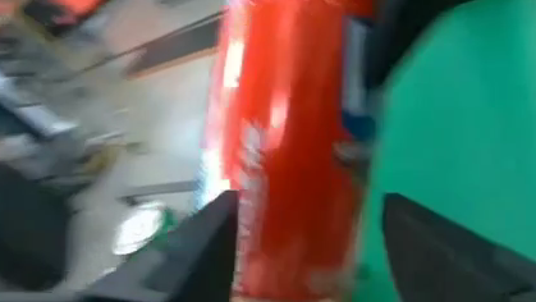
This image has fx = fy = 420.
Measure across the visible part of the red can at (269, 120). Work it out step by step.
True span ≈ 4.7 cm
Endpoints: (208, 116), (340, 125)
Span in pixels = √((340 − 208)² + (125 − 116)²) = 132 px
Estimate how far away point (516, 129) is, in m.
0.439
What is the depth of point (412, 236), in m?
0.086
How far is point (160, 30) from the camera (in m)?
3.934
